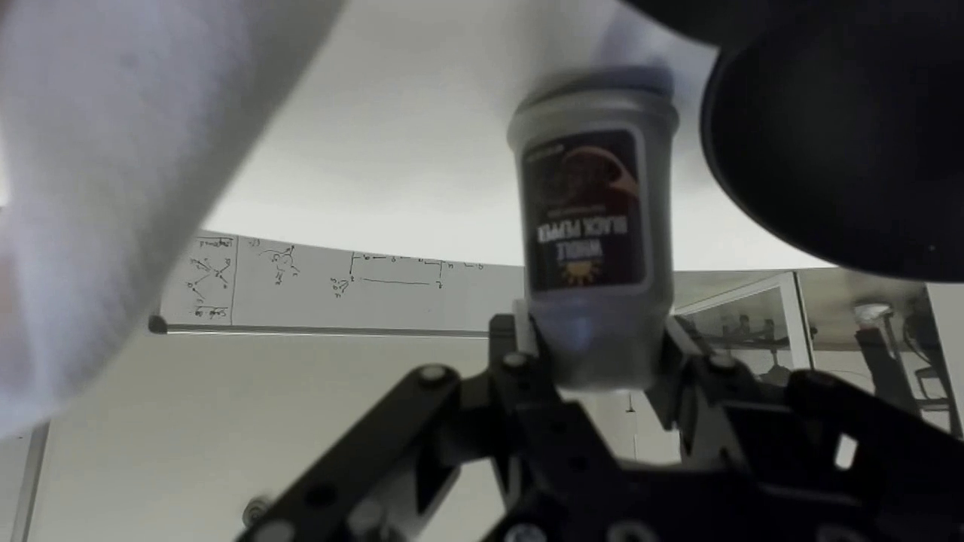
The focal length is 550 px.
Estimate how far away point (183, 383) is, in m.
1.239
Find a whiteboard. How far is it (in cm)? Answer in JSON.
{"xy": [392, 305], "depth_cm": 137.8}
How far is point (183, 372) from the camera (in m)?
1.246
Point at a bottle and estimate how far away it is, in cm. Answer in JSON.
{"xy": [595, 226], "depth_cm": 13.5}
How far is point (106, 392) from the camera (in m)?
1.202
